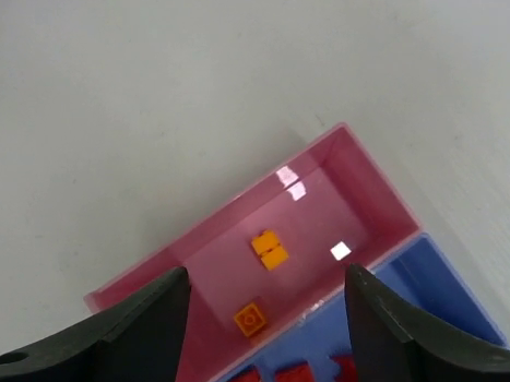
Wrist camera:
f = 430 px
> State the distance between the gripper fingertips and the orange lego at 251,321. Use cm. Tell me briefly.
The separation between the fingertips and the orange lego at 251,321 measures 14.6 centimetres.
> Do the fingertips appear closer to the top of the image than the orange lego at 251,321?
Yes.
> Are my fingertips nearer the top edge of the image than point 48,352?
Yes.
